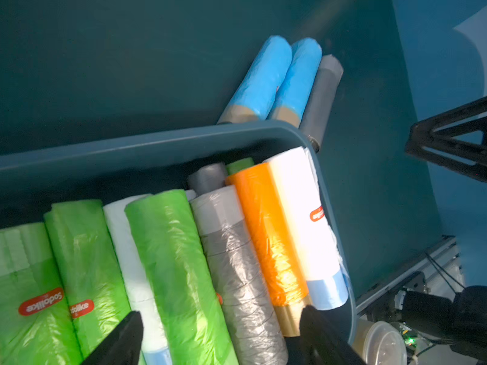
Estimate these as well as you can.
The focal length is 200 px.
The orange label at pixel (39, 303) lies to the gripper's left.
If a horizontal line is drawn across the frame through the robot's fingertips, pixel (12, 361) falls below it.
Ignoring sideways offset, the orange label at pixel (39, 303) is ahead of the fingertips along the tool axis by 27 mm.
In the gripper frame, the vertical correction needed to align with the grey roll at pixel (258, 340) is 77 mm down.
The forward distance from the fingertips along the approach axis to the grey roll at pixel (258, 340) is 31 mm.
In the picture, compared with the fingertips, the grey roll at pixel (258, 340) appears lower.
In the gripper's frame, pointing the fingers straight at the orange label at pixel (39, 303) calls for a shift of 117 mm left and 31 mm down.
